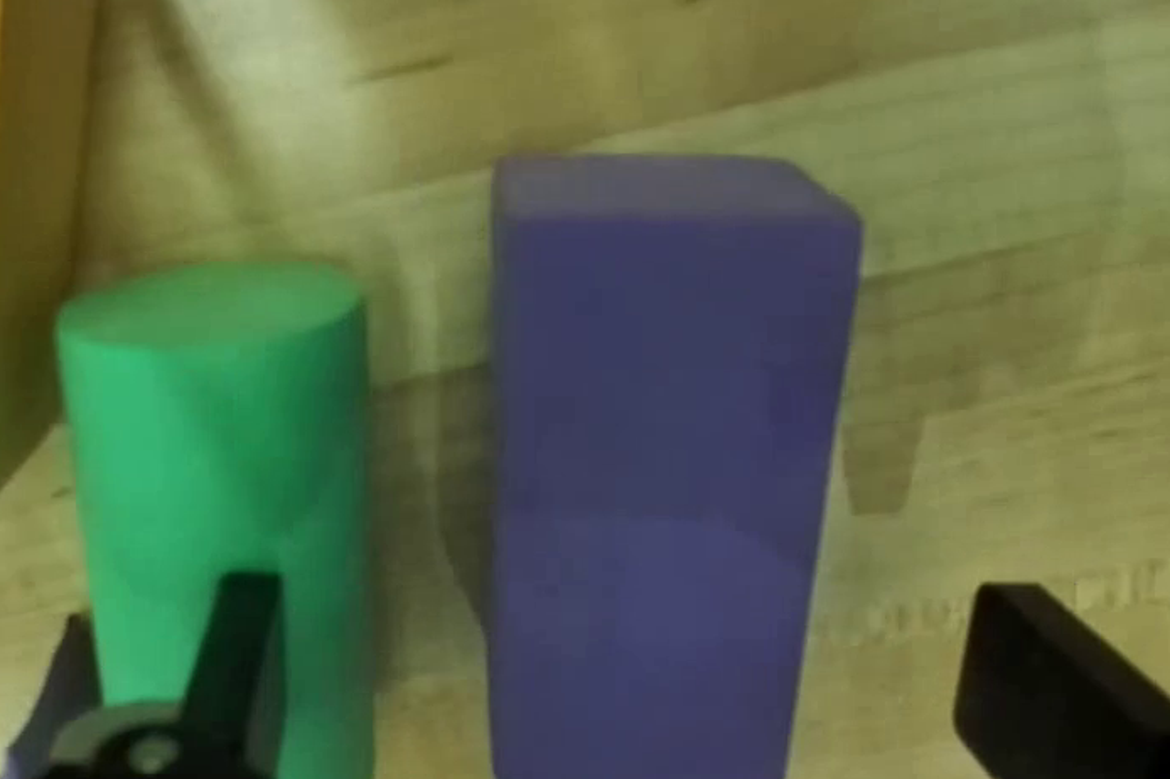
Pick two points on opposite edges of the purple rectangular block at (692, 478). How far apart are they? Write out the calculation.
Physical size: about 3.6 cm
Opposite edges: (492, 475), (827, 481)
Size in pixels = sqrt((827 - 492)^2 + (481 - 475)^2) = 335 px
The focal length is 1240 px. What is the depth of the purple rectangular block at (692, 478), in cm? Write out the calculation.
Distance = focal length * physical size / size in pixels = 1240 * 3.6 / 335 = 13.3 cm
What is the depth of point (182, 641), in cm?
15.1
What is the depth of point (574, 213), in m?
0.126
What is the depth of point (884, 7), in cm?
15.4
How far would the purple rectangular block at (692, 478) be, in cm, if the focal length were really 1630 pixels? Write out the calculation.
Distance = focal length * physical size / size in pixels = 1630 * 3.6 / 335 = 17.5 cm
